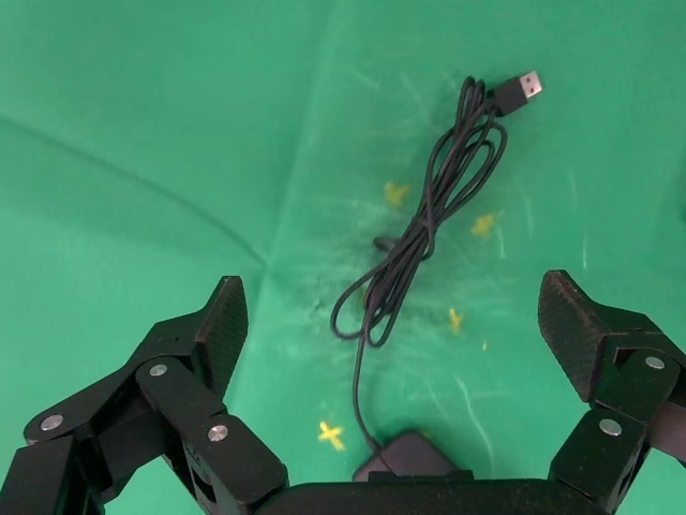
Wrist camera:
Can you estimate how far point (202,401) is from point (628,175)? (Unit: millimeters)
286
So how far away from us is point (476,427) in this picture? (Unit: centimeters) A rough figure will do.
30
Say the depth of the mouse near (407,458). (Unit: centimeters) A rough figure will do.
29
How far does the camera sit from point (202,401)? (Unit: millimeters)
91
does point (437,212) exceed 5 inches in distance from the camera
Yep.
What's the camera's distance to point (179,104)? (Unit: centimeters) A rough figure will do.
23
